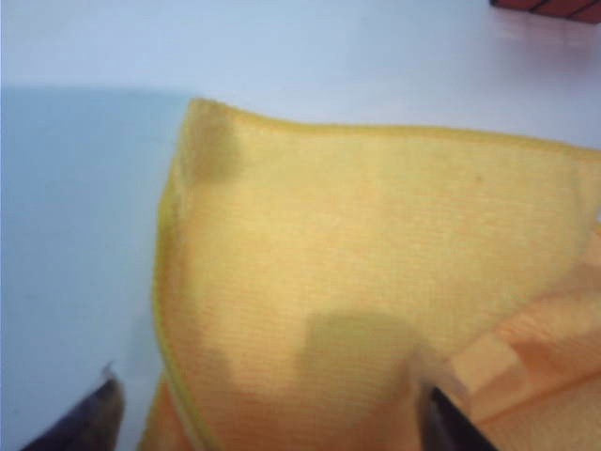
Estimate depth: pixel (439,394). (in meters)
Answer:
0.090 m
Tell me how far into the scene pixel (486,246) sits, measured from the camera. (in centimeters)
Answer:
12.9 cm
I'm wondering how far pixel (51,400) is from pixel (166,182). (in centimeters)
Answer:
7.7 cm
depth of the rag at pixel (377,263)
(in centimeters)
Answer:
13.0 cm
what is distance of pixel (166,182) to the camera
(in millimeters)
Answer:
142 mm
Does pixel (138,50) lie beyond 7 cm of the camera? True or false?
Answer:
true
